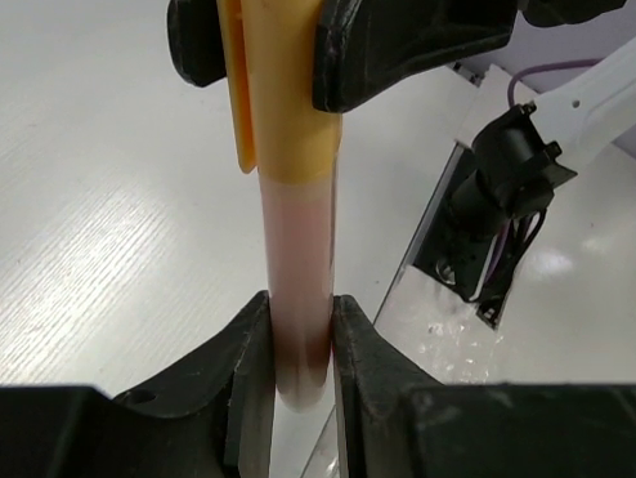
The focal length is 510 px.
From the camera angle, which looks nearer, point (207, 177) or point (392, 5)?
point (392, 5)

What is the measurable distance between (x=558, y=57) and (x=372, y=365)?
0.732 m

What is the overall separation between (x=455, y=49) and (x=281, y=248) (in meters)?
0.063

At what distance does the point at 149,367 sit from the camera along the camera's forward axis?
38.2 centimetres

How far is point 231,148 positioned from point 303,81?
1.431 ft

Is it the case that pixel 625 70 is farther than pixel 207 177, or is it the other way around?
pixel 207 177

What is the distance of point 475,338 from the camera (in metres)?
0.501

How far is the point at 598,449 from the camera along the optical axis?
3.1cm

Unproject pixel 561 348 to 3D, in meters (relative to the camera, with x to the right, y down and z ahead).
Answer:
(0.262, 0.118, 0.533)

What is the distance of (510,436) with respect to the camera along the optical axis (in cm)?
3.2

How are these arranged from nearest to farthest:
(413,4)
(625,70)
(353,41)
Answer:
(353,41)
(413,4)
(625,70)

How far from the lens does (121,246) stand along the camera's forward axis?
0.419 metres

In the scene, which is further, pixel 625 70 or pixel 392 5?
pixel 625 70

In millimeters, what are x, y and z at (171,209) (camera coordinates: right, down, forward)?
(-130, -26, 451)

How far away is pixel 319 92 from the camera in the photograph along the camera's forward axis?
7.8 centimetres

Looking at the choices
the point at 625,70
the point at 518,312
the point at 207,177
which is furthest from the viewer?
the point at 518,312

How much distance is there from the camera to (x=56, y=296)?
38.3cm

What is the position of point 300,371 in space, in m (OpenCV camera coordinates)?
(-0.004, 0.034, 0.128)

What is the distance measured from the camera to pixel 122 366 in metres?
0.376

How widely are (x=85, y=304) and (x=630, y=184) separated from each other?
0.726 meters

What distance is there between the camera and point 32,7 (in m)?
0.502

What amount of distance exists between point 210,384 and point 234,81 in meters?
0.050

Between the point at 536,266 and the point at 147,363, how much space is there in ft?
1.423
